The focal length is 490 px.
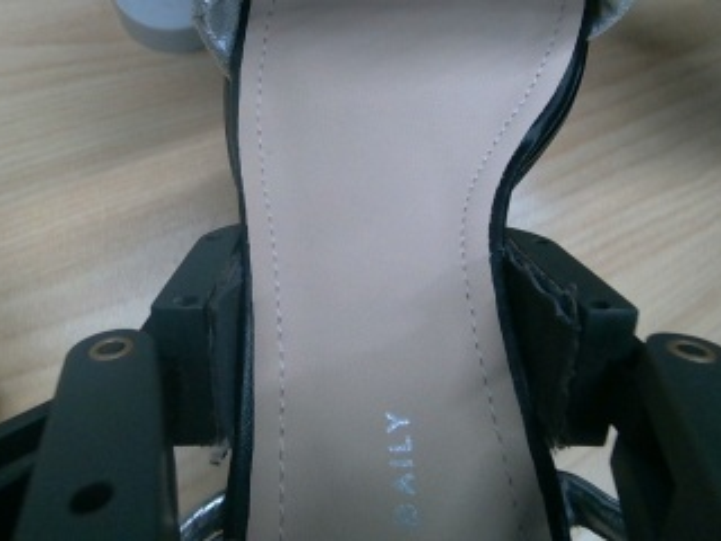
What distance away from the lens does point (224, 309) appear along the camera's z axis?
0.079 metres

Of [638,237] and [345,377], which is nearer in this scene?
[345,377]

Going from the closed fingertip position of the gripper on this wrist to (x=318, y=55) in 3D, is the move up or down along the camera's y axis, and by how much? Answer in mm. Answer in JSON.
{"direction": "up", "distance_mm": 38}

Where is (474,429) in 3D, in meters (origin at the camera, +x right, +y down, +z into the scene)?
(0.019, 0.026, 0.081)

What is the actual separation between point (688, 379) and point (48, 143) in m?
0.197

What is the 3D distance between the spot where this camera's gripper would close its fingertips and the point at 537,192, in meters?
0.122

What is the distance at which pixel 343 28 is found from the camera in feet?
0.324

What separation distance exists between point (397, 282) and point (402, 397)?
0.065ft

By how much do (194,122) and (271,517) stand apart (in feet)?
0.502

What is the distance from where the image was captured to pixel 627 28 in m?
0.243

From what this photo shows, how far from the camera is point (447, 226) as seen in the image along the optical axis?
0.090 m

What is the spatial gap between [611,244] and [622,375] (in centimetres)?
14.3

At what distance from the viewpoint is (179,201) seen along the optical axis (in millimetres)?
173

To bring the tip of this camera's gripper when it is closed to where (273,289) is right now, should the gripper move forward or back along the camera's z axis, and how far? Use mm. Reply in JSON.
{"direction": "back", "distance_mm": 19}

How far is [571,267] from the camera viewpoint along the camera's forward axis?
86 mm

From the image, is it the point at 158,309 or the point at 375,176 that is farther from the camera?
the point at 375,176

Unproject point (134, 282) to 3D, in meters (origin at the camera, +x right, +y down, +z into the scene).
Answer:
(-0.076, 0.004, 0.162)

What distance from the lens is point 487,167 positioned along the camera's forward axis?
9.2 centimetres

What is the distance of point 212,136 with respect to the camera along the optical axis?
0.603 feet

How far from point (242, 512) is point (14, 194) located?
0.487ft

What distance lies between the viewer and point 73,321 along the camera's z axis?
0.155m

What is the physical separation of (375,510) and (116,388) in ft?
0.141

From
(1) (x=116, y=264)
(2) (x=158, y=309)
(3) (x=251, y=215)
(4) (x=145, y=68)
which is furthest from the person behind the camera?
(4) (x=145, y=68)

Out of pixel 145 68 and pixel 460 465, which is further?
pixel 145 68

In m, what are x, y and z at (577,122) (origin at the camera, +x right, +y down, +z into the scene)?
(0.096, -0.065, 0.219)

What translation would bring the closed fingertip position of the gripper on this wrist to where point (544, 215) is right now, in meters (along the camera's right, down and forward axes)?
(0.073, -0.018, 0.092)

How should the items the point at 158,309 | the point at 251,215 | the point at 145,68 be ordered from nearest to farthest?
the point at 158,309 < the point at 251,215 < the point at 145,68
